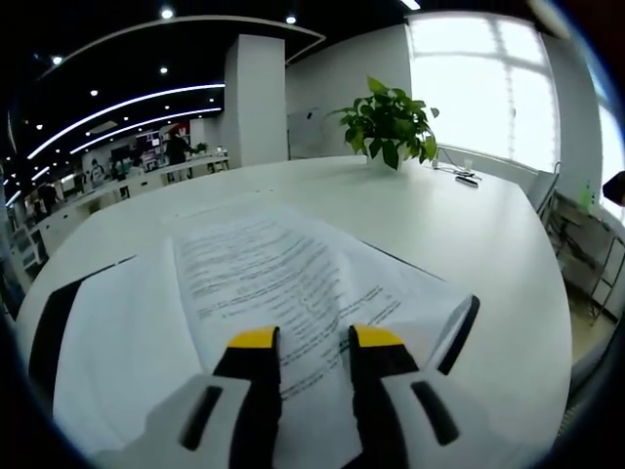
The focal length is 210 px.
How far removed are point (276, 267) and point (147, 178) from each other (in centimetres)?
225.7

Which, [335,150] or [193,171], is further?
[193,171]

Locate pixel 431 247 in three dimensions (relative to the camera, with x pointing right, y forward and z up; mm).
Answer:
(143, 224, -16)

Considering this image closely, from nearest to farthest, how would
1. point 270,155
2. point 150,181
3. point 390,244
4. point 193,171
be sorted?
point 390,244
point 150,181
point 270,155
point 193,171

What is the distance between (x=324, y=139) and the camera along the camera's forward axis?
9.498 feet

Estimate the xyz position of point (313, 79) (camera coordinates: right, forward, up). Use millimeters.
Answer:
(-14, 2759, 2618)

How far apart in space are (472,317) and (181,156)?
4631 millimetres

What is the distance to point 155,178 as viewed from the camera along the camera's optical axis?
1591 millimetres

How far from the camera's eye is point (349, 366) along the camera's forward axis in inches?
3.65

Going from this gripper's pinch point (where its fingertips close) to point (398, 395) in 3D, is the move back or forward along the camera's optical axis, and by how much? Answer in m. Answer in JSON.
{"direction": "back", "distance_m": 0.070}

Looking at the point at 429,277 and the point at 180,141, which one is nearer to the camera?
the point at 429,277

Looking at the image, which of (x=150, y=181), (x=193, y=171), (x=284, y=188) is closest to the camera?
(x=284, y=188)

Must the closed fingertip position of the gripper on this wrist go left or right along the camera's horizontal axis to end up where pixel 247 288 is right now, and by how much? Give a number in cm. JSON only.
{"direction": "left", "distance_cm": 5.7}

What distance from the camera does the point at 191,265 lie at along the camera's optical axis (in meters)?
0.182

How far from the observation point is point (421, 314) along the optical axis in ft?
0.396

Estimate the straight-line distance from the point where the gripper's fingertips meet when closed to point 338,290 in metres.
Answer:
0.041

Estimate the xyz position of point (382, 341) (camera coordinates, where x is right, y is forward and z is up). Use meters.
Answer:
(0.031, 0.082, -0.049)

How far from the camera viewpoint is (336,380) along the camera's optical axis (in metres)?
0.086

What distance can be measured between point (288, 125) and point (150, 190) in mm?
2619

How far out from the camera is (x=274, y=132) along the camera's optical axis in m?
2.584

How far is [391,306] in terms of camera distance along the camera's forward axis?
0.429 feet

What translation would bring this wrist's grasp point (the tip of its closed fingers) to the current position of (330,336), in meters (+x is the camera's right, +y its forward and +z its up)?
(0.006, -0.003, -0.003)

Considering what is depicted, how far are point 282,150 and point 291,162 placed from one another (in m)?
1.981

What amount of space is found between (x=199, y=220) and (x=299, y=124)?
11.064ft

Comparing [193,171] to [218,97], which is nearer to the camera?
[193,171]

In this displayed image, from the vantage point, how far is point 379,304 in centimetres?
13.4

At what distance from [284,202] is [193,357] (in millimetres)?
320
